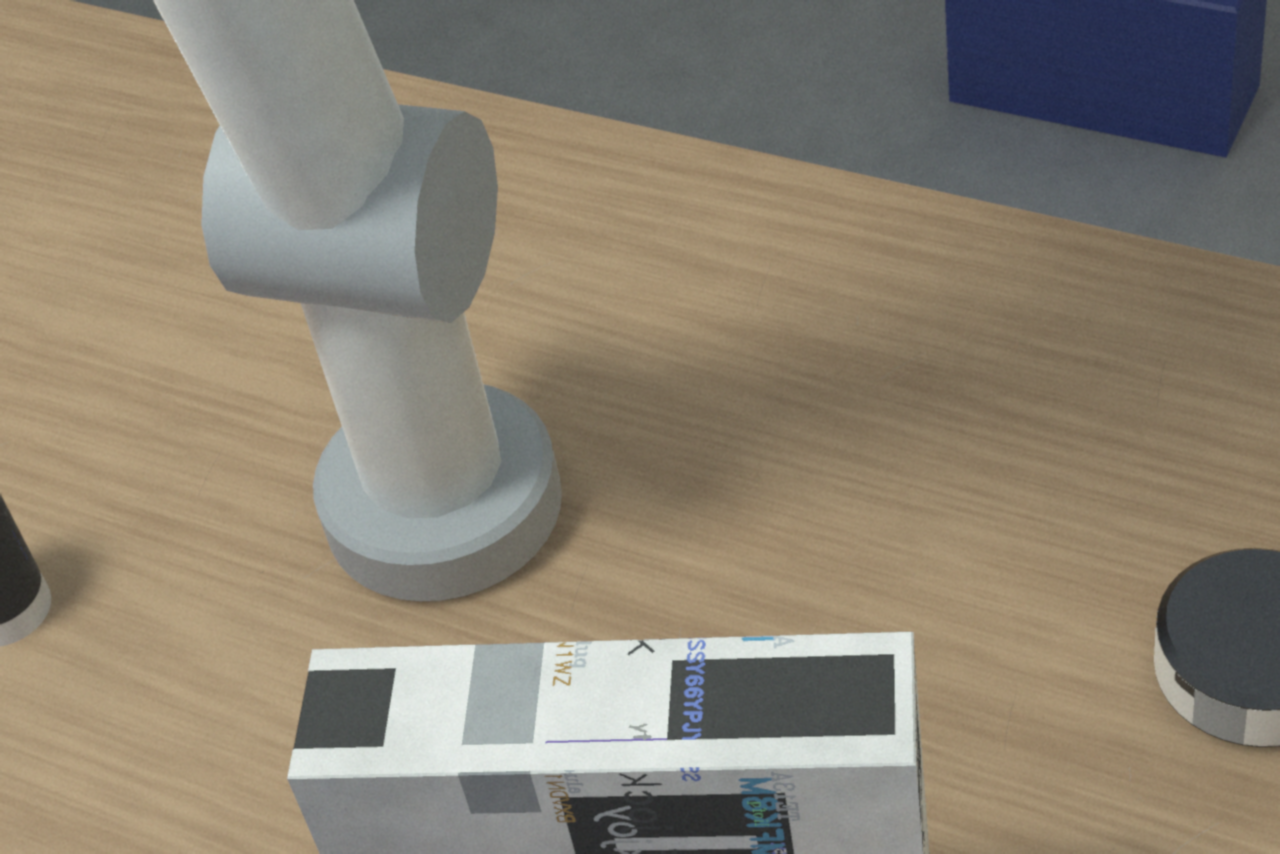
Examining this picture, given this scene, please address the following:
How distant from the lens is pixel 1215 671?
3.127 feet

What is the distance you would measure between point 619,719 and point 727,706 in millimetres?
39

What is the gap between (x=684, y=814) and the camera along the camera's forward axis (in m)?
0.823

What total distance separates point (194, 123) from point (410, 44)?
4.926 feet

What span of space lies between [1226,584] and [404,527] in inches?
14.49

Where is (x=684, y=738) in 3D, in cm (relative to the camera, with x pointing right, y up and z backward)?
(1.6, -10.9, -81.1)

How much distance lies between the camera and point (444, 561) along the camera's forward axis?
1053 millimetres

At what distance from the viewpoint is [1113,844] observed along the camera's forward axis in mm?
945

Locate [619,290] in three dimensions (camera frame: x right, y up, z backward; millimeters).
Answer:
(-11, 71, -1203)

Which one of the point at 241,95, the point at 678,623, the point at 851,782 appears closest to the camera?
the point at 851,782

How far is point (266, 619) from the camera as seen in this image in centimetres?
108.4

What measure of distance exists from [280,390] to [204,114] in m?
0.241

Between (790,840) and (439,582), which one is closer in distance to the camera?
(790,840)

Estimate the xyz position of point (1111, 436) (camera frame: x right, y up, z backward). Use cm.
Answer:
(22.3, -0.4, -109.2)

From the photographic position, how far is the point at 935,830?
96.0cm

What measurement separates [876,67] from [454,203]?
5.863 feet

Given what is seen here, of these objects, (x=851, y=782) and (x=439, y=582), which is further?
(x=439, y=582)

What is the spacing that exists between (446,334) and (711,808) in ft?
0.901

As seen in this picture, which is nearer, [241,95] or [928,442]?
[241,95]

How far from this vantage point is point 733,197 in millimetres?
1239

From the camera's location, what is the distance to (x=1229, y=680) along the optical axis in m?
0.949

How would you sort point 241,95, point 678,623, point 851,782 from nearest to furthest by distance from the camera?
point 851,782 → point 241,95 → point 678,623

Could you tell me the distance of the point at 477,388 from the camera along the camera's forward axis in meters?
1.042
